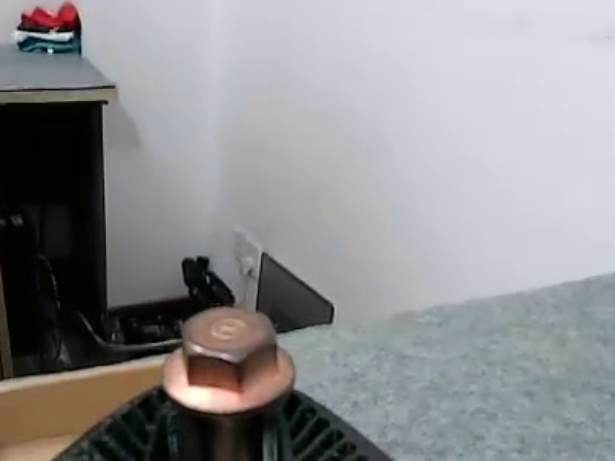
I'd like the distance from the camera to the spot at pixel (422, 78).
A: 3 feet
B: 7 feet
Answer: A: 3 feet
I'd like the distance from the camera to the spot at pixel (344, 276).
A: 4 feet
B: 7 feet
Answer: A: 4 feet
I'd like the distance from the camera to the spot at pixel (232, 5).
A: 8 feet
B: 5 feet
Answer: B: 5 feet
